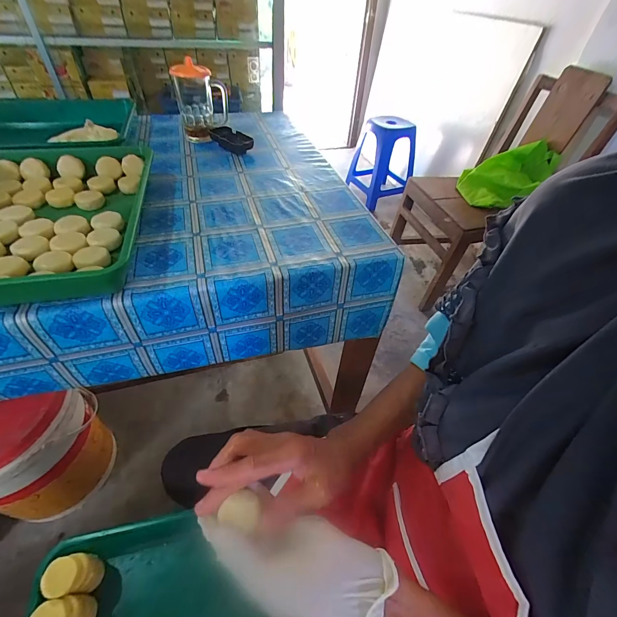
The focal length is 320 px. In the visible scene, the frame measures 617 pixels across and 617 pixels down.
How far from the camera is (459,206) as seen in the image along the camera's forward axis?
1213mm

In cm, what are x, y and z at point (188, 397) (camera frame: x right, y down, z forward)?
(-40.3, 30.0, 107.3)

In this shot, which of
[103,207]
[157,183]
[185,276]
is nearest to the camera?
[185,276]

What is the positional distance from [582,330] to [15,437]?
875 millimetres

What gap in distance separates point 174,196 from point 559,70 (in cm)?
135.1

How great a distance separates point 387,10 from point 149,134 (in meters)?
1.585

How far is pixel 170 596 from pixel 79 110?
0.981 m

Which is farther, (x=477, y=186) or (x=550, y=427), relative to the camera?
(x=477, y=186)

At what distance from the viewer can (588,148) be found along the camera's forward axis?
105.2 cm

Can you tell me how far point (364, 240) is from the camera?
481 millimetres

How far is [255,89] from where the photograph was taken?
1.293 meters

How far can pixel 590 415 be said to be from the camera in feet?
0.535

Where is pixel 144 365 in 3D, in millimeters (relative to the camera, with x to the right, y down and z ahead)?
(-231, 80, 448)

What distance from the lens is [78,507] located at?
838 millimetres

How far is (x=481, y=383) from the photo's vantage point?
9.51 inches

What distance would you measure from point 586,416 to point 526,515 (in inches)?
2.96

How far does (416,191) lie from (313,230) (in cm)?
94.8

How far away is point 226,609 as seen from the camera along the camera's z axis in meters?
0.402

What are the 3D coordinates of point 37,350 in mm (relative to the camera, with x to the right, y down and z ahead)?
(-319, 49, 376)

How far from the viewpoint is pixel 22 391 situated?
1.376 feet

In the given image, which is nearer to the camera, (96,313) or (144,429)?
(96,313)

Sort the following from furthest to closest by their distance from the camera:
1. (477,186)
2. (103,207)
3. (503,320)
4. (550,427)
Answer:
1. (477,186)
2. (103,207)
3. (503,320)
4. (550,427)

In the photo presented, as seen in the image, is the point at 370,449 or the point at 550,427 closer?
the point at 550,427
